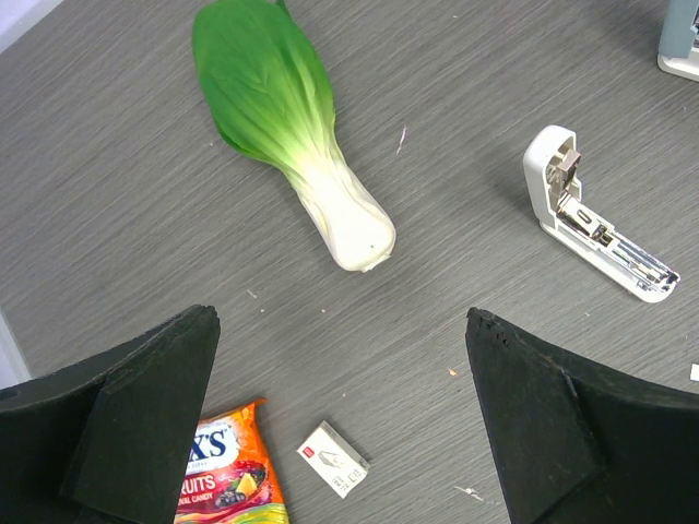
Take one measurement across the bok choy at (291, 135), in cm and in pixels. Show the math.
Physical size ≈ 7.8 cm
Edge pixels: (245, 156), (335, 117)
Size in the image = sqrt((335 - 245)^2 + (156 - 117)^2) = 98 px
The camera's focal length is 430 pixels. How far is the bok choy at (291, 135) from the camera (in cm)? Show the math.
Distance from the camera = focal length * physical size / size in the image = 430 * 7.8 / 98 = 34.2 cm
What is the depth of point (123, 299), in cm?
40.8
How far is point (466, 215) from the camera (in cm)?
34.9
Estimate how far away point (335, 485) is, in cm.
34.4
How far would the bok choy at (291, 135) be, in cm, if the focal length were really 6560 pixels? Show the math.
Distance from the camera = focal length * physical size / size in the image = 6560 * 7.8 / 98 = 522.1 cm
